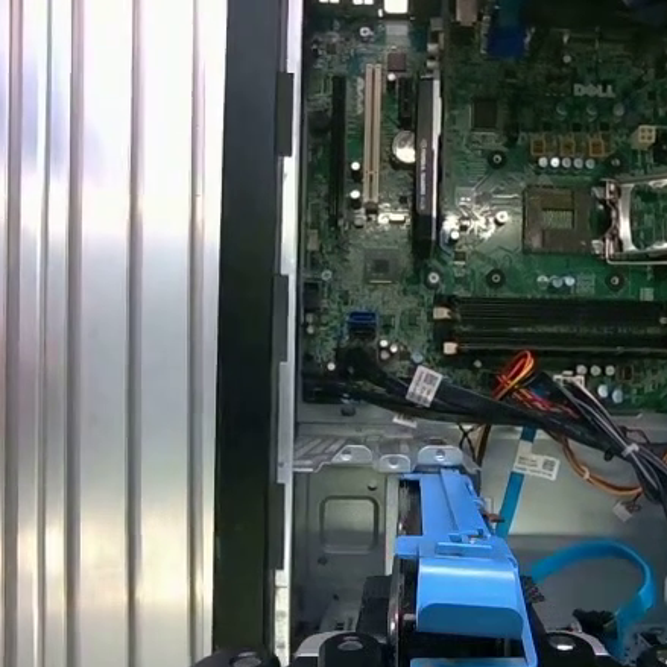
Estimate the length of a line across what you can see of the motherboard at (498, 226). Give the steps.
Physical size ~ 21.0 cm
Opposite edges: (494, 373), (505, 30)
Size in pixels = sqrt((505 - 494)**2 + (373 - 30)**2) = 343 px
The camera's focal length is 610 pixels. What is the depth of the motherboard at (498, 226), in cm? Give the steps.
Distance = focal length * physical size / size in pixels = 610 * 21.0 / 343 = 37.3 cm
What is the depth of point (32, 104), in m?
0.389
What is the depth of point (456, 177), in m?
0.377
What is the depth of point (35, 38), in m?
0.390
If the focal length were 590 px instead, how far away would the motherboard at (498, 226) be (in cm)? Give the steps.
Distance = focal length * physical size / size in pixels = 590 * 21.0 / 343 = 36.1 cm
